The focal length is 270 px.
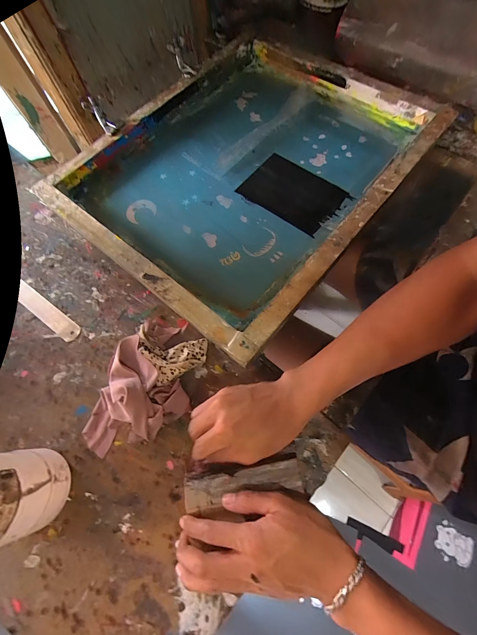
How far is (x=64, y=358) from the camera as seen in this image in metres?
0.374

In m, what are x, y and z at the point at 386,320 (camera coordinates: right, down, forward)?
(0.146, 0.003, 0.270)

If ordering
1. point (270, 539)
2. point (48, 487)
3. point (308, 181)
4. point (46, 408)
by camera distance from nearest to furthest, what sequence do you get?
point (270, 539), point (48, 487), point (46, 408), point (308, 181)

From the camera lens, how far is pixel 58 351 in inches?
14.90

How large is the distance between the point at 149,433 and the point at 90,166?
443 millimetres

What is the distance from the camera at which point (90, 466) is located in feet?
1.066

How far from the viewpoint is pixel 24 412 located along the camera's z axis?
35.0cm

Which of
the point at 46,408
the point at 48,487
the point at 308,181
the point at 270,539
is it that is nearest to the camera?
the point at 270,539

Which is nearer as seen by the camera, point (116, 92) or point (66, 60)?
point (66, 60)

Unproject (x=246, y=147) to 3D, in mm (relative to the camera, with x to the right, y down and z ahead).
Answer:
(14, -306, 494)

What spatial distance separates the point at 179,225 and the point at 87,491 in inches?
14.97

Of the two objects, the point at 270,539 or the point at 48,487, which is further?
the point at 48,487

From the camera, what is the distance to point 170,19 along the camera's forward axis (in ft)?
1.873

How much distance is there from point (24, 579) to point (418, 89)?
0.930 metres

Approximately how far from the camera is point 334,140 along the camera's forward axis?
49.6cm

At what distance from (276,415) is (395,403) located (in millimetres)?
228

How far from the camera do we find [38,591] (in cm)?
28.3

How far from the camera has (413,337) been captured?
268 mm

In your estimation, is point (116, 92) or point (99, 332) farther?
point (116, 92)

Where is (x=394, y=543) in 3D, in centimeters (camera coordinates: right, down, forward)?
(44.7, 64.9, 78.8)

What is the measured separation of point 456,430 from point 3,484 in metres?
0.493

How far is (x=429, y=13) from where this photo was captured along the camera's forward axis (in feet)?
1.734

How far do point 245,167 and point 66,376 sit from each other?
0.440 meters
